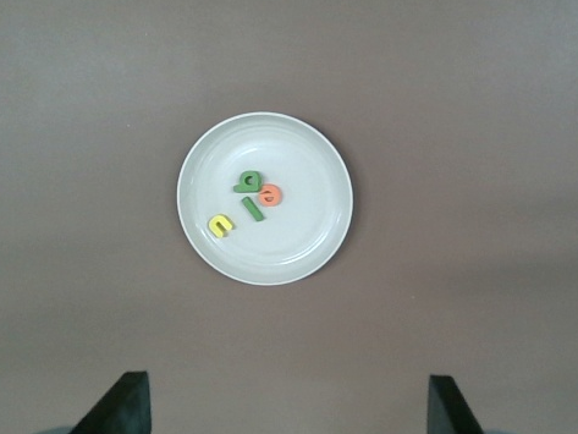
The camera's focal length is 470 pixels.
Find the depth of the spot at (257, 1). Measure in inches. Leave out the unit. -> 20.2
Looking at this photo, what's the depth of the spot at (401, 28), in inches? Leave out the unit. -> 19.8
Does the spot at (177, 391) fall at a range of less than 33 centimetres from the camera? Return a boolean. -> false
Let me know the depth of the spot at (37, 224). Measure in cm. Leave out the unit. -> 59.9
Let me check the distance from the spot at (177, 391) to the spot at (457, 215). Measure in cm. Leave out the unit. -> 42.2
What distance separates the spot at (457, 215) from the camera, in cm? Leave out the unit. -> 54.0
